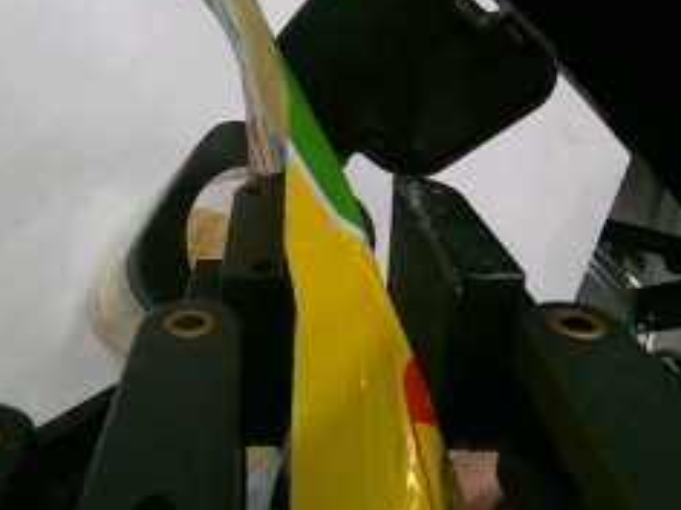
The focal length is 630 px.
the camera and the open container at 174,243 more than 10 centimetres apart? True or false? -> true
Please verify whether the lens is less than 3 centimetres from the yellow bag at 362,361. True or false? -> false
The open container at 174,243 and the yellow bag at 362,361: distance (cm)? Roughly is fine. -> 13
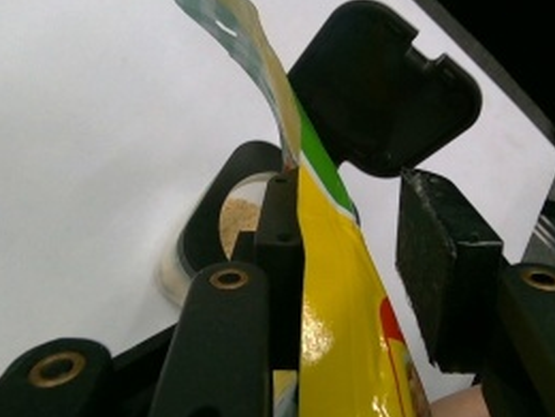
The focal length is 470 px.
the camera and the round container at 212,229 more than 26 centimetres apart? True or false? -> false
Please verify whether the lens is less than 21 centimetres from the spot at pixel 246,135. True or false? -> false
The round container at 212,229 and the spot at pixel 97,358: distance (cm)? Roughly is fine. -> 14
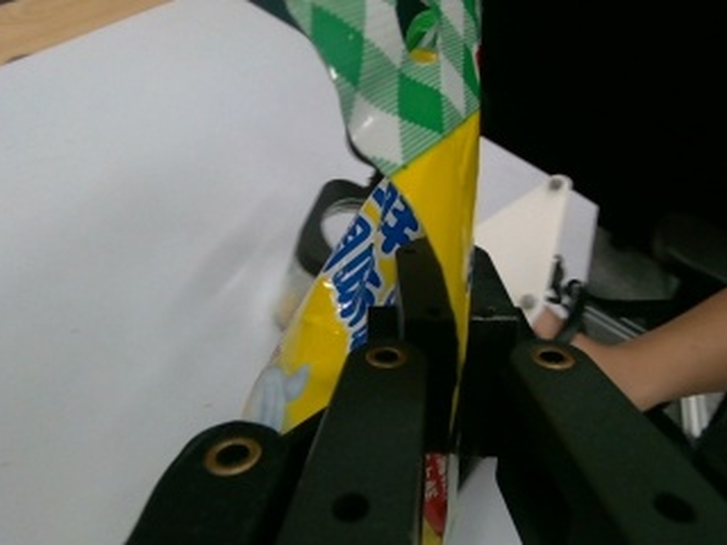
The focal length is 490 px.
the camera and the spot at pixel 103,105 more than 100 centimetres apart? True or false? -> false
Please verify whether the lens is less than 12 centimetres from the spot at pixel 671,468. True or false? -> true
The spot at pixel 671,468 and the spot at pixel 530,348: distance (cm)? Roughly is fine. -> 3
